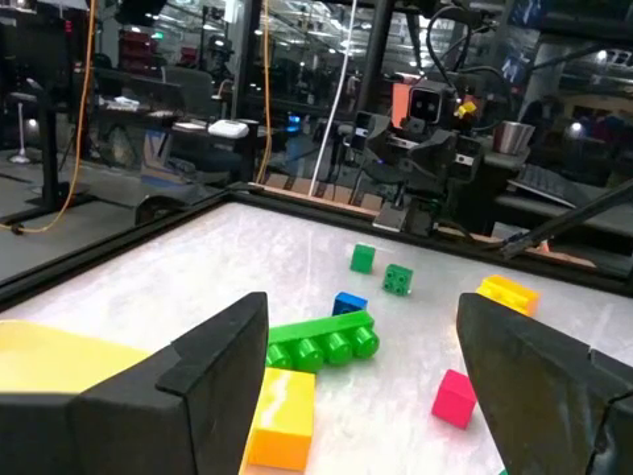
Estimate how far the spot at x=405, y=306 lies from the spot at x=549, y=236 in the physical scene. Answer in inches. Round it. 14 inches.
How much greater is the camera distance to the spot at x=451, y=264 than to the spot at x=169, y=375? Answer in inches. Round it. 25 inches.
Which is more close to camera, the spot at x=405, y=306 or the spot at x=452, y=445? The spot at x=452, y=445.
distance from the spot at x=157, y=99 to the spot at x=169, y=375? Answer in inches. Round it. 109 inches.
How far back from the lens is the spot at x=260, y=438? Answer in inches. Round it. 11 inches.
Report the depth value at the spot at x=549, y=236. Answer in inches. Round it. 29 inches.
